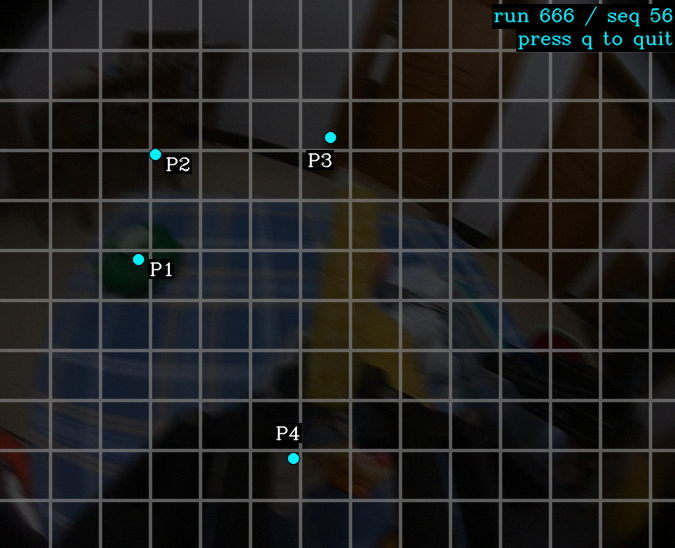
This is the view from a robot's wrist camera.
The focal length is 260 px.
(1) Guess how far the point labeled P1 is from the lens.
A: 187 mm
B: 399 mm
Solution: A
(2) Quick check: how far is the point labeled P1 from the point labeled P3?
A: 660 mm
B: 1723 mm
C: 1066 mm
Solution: B
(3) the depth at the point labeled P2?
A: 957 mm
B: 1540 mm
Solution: B
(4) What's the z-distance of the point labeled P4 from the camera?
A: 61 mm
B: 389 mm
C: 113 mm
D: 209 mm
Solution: C
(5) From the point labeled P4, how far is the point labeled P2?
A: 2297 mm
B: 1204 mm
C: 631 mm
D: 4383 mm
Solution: A
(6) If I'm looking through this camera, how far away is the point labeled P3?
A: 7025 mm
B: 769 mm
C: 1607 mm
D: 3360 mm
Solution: C
